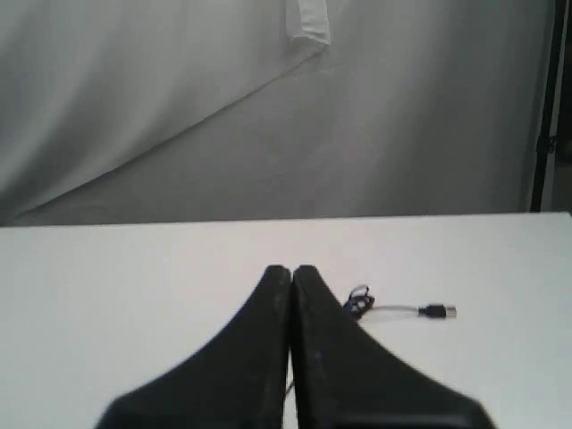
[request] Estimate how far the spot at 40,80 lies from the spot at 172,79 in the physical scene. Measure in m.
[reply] about 0.297 m
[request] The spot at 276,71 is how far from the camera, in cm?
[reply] about 100.3 cm
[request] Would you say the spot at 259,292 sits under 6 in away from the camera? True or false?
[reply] true
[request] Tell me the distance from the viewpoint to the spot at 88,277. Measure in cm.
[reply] about 62.6 cm
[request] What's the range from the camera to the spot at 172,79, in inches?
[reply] about 39.9 in
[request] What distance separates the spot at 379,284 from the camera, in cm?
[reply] about 54.0 cm
